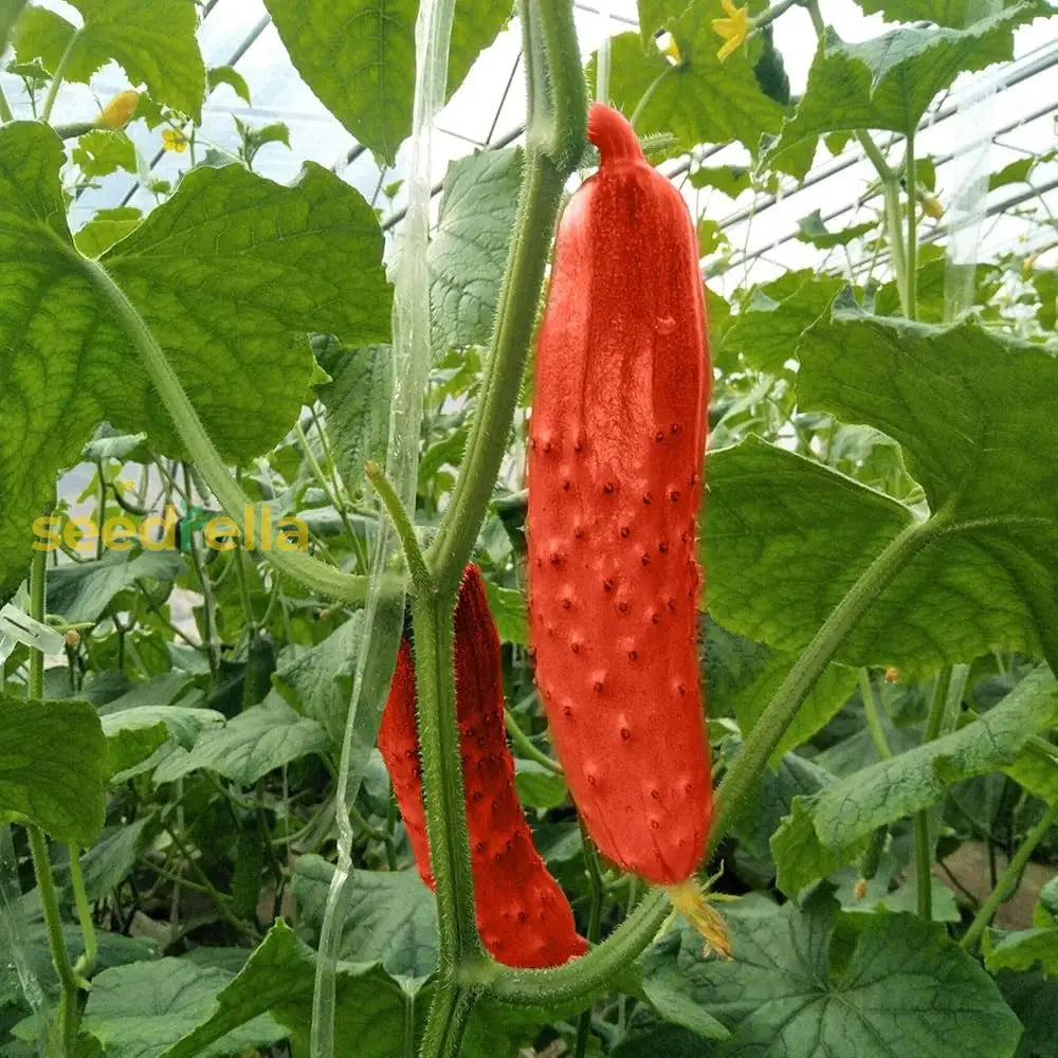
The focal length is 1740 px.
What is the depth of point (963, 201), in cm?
53.7
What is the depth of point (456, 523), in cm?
45.9
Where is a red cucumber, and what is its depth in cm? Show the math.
Pixel: (623, 511)
Edge pixels: (607, 109), (634, 871)
Size in pixels = √((634 - 607)² + (871 - 109)²) = 762 px
Physical size ≈ 18.5 cm
Distance from the camera = focal length × physical size / size in pixels = 1740 × 18.5 / 762 = 42.2 cm
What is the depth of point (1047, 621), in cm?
59.2
